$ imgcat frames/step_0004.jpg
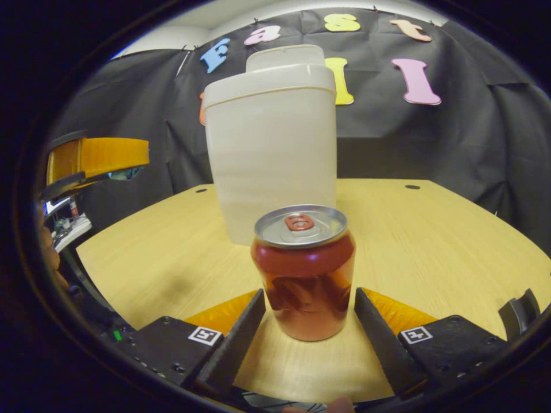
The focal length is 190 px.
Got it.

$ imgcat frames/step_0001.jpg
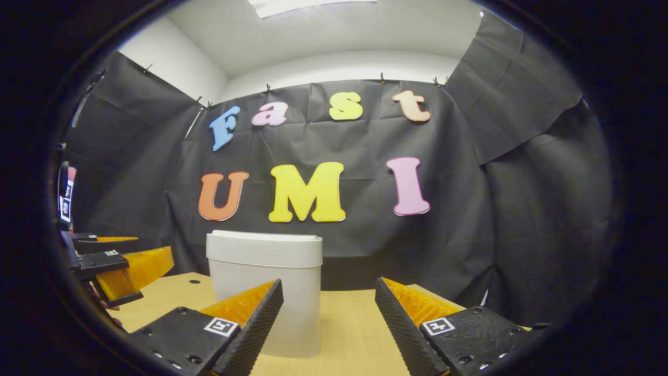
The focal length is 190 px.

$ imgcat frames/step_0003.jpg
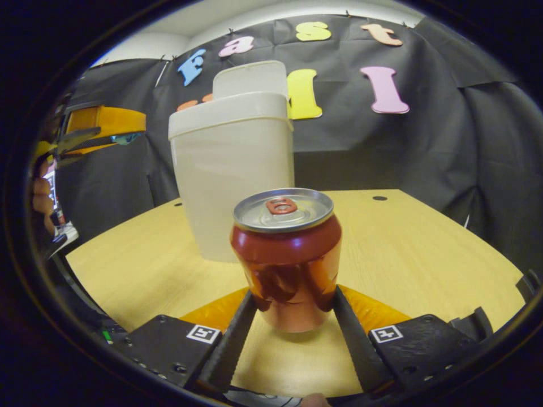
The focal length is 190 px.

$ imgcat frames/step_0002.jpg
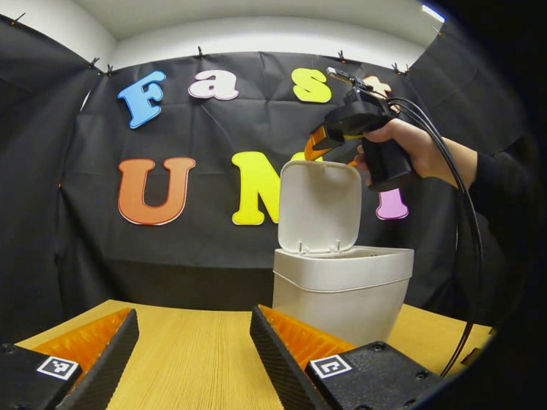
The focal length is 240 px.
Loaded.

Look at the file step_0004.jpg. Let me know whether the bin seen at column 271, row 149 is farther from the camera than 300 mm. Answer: Nope
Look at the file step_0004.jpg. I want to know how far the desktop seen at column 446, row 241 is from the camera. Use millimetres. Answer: 190 mm
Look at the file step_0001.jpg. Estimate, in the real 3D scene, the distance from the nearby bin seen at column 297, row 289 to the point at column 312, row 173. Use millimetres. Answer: 672 mm
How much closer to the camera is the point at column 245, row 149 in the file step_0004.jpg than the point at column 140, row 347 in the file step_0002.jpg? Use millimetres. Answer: 123 mm
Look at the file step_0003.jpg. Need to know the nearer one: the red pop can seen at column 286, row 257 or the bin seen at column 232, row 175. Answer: The red pop can
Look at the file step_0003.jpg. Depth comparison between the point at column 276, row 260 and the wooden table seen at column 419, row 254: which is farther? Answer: The wooden table seen at column 419, row 254
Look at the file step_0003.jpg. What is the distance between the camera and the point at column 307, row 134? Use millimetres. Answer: 675 mm
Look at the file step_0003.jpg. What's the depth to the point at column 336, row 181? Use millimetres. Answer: 702 mm
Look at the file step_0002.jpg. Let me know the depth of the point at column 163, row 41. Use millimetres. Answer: 1027 mm
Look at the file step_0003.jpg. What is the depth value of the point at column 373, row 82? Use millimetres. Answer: 487 mm
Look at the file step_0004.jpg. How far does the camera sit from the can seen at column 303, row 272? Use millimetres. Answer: 89 mm
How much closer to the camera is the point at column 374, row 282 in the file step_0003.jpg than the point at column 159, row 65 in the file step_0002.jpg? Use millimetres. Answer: 667 mm
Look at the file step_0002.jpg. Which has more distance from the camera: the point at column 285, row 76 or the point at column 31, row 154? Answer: The point at column 285, row 76
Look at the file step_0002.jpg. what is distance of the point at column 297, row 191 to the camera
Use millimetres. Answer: 454 mm
